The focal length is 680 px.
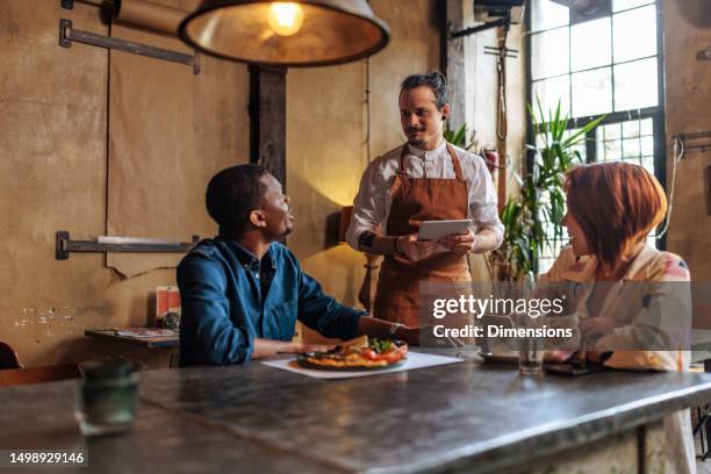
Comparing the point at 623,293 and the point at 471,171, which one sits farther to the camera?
the point at 471,171

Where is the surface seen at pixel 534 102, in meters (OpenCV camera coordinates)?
(1.69, -1.27, 6.38)

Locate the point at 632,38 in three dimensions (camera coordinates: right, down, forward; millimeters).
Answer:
(2301, -1645, 5613)

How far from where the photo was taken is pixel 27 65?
145 inches

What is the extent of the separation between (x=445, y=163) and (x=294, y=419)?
7.51 ft

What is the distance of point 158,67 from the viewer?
423 centimetres

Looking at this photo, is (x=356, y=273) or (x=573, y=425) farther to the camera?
(x=356, y=273)

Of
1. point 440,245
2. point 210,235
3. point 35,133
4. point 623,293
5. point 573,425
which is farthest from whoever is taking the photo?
point 210,235

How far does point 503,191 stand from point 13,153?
13.1 ft

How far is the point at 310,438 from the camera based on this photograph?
3.57 ft

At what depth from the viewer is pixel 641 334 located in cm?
164

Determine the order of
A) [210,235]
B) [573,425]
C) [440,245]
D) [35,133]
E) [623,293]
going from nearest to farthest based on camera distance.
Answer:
[573,425] < [623,293] < [440,245] < [35,133] < [210,235]

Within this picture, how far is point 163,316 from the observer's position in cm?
411

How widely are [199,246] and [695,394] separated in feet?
4.80

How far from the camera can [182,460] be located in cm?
100

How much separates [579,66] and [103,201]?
4.23m

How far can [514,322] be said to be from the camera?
70.2 inches

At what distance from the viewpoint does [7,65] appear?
3.62 m

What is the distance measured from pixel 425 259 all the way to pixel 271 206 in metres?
0.97

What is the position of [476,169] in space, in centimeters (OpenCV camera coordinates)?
(60, -33, 332)

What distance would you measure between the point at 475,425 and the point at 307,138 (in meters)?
4.05

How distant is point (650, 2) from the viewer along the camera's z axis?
550 centimetres

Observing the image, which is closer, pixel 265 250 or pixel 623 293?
pixel 623 293
